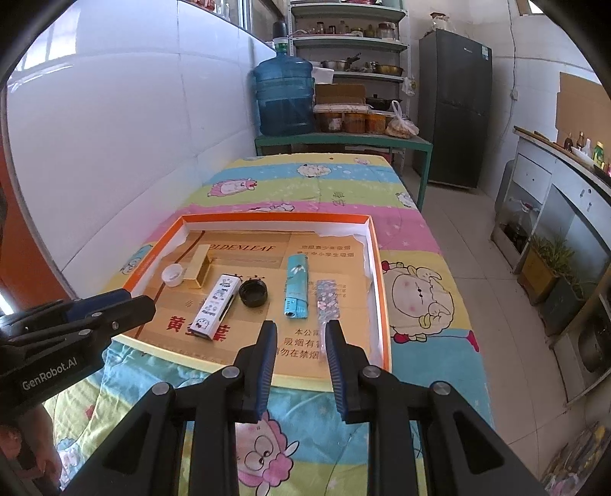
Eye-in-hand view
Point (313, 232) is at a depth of 13.2 inches.
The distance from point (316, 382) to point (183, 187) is 20.6 inches.
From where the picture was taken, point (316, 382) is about 6.2 inches away.
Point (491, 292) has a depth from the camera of 33.7 inches.
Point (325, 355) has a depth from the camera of 7.8 inches.
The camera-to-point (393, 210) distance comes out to 15.4 inches.
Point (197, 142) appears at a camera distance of 20.2 inches.
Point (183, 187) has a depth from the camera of 19.2 inches.
